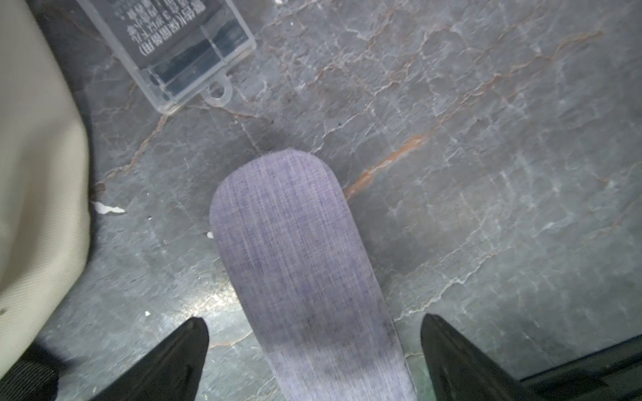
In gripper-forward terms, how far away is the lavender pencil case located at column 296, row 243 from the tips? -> around 12 millimetres
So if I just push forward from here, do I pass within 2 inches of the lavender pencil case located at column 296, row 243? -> yes
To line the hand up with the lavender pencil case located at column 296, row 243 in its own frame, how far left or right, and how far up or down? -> left 8 millimetres, up 32 millimetres
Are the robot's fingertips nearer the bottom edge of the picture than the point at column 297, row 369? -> no
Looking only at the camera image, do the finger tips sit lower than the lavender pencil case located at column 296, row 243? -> yes
